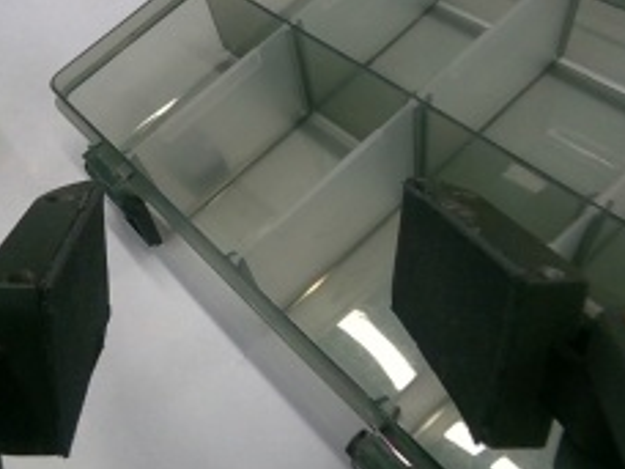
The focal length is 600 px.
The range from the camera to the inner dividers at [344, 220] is 16.9cm.
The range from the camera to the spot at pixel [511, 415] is 8.3cm.
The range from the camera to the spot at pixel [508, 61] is 18.2cm.
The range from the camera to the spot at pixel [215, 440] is 16.3cm.
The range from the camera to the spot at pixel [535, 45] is 19.0cm.
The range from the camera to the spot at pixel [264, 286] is 15.9cm.
